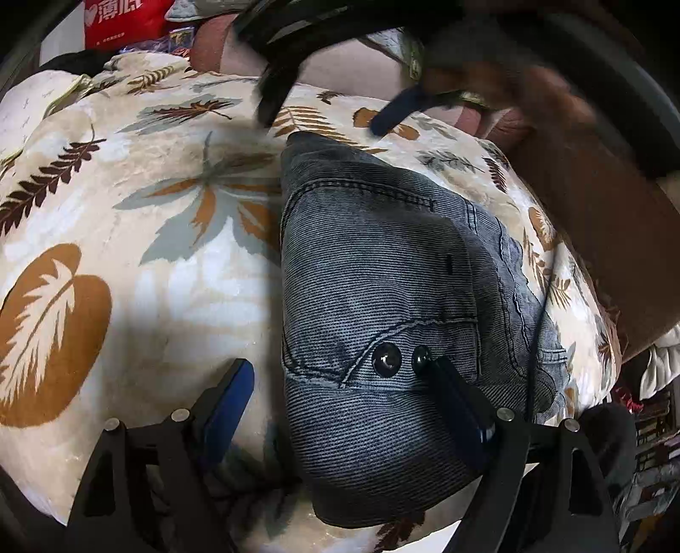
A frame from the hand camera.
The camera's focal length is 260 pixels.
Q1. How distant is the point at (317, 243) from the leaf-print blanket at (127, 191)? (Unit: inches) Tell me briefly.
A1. distance from the leaf-print blanket at (127, 191) to the point at (317, 243) is roughly 6.6 in

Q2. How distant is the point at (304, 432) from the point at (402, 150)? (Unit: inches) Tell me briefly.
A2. distance from the point at (402, 150) to the point at (304, 432) is roughly 13.9 in

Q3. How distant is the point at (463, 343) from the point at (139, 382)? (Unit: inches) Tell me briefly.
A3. distance from the point at (139, 382) to the point at (463, 343) is roughly 6.2 in

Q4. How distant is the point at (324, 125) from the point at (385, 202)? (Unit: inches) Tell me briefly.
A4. distance from the point at (385, 202) to the point at (324, 125) is roughly 9.1 in

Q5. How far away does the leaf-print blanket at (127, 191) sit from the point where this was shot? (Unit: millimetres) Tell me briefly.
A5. The leaf-print blanket at (127, 191) has a depth from the camera of 143 mm.

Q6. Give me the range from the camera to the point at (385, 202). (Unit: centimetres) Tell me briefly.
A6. From the viewpoint of this photo, the point at (385, 202) is 14.1 cm away.

